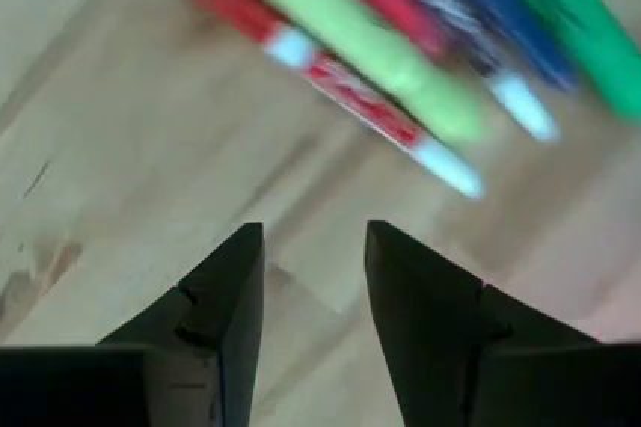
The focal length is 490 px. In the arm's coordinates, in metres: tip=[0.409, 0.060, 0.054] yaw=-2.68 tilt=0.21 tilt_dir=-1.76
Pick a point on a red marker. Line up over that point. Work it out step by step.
Red marker: at (294, 52)
Going straight down, the gripper lands at: (281, 175)
Error right in the picture ~ 0.003 m
Error up in the picture ~ 0.041 m
Picture right, in the arm's axes = (cos(yaw), sin(yaw)) = (cos(-2.68), sin(-2.68)) = (-0.895, -0.445)
Picture up, in the arm's axes = (-sin(yaw), cos(yaw)) = (0.445, -0.895)
Move = error right * picture right + error up * picture up = 0.003 * (-0.895, -0.445) + 0.041 * (0.445, -0.895) = (0.016, -0.038) m
New position = tip + move = (0.409, 0.060) + (0.016, -0.038) = (0.425, 0.022) m
Length of the move = sqrt(0.016**2 + (-0.038)**2) = 0.041 m
Lined up before moving (within 0.02 m)? 0.041 >= 0.02, so no
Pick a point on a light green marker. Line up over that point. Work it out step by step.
Light green marker: at (308, 8)
Going straight down, the gripper lands at: (281, 175)
Error right in the picture ~ 0.006 m
Error up in the picture ~ 0.055 m
Picture right, in the arm's axes = (cos(yaw), sin(yaw)) = (cos(-2.68), sin(-2.68)) = (-0.895, -0.445)
Picture up, in the arm's axes = (-sin(yaw), cos(yaw)) = (0.445, -0.895)
Move = error right * picture right + error up * picture up = 0.006 * (-0.895, -0.445) + 0.055 * (0.445, -0.895) = (0.019, -0.052) m
New position = tip + move = (0.409, 0.060) + (0.019, -0.052) = (0.428, 0.008) m
Length of the move = sqrt(0.019**2 + (-0.052)**2) = 0.055 m
Lined up before moving (within 0.02 m)? 0.055 >= 0.02, so no
